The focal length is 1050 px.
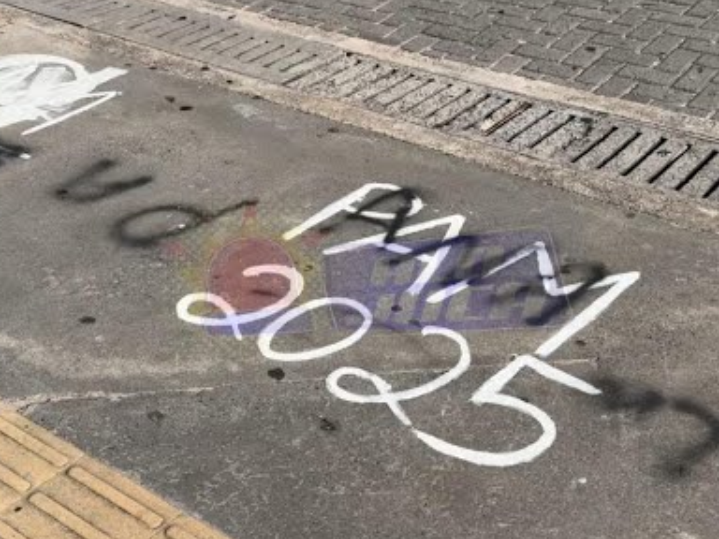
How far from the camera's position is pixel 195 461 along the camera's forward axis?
3578 millimetres

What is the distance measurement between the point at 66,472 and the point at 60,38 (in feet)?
14.6

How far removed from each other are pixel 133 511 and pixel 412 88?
364 centimetres

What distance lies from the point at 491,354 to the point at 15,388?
1.81 meters

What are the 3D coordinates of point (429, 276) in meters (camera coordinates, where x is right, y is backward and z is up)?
(0.30, -4.54, -0.03)

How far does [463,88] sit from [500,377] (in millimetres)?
2788

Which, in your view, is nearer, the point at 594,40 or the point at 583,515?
the point at 583,515

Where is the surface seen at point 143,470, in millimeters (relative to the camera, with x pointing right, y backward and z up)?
(-732, -3547, -682)

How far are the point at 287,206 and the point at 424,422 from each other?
5.70 feet

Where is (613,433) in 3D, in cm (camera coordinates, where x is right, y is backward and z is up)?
(88, -365, -57)

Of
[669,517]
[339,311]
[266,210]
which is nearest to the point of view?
[669,517]

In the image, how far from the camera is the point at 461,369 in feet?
13.0

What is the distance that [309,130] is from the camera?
5.88 metres

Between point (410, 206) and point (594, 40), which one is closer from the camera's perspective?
point (410, 206)

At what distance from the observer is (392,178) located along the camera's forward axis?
5.34 meters

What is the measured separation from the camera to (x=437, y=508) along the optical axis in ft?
11.0

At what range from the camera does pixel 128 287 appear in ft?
14.8

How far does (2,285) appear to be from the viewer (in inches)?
179

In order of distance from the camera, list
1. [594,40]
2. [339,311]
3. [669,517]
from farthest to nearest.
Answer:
[594,40] → [339,311] → [669,517]

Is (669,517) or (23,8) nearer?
(669,517)

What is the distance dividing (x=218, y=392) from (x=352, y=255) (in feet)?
3.56

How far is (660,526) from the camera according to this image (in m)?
3.27

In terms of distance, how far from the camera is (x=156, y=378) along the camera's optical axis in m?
3.97
